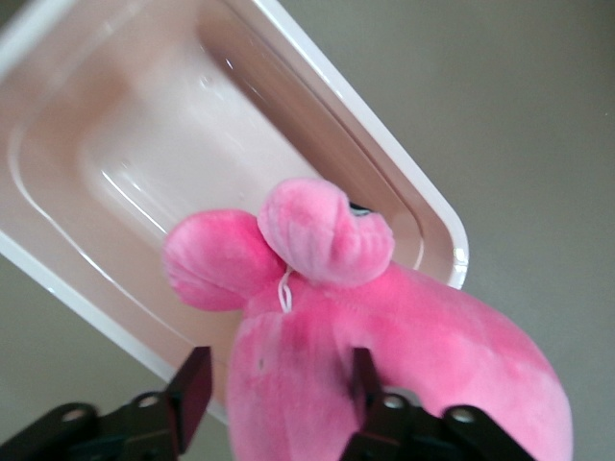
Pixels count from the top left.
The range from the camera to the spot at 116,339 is 12 in.
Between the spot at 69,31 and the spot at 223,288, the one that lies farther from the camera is the spot at 69,31.
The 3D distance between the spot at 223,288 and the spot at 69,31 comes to 10 in.
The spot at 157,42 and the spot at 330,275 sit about 12 in from each other.
